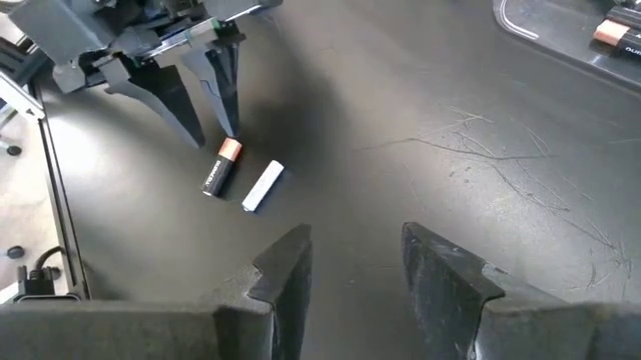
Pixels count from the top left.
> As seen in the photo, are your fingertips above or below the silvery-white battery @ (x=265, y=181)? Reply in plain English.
The fingertips appear below the silvery-white battery @ (x=265, y=181) in the photo.
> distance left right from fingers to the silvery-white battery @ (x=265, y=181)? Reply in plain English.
Lining my fingers up with the silvery-white battery @ (x=265, y=181) takes a sideways move of 53 mm left.
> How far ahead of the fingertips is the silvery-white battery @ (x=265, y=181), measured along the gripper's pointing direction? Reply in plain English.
The silvery-white battery @ (x=265, y=181) lies ahead of the gripper tips, along the gripper axis, by 136 mm.
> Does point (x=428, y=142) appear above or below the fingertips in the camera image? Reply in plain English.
In the camera image, point (x=428, y=142) is above the fingertips.
